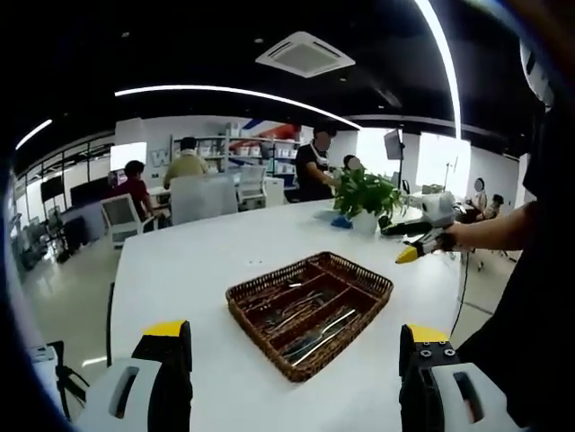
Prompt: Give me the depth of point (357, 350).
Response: 30 centimeters

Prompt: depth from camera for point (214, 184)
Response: 116 centimeters

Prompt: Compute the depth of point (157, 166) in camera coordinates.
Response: 337 centimeters

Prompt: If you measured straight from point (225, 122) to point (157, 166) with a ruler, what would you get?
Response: 201 centimeters

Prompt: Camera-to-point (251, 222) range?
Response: 91 centimeters

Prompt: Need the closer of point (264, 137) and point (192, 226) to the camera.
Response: point (192, 226)

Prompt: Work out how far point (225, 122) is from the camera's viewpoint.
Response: 402 centimeters

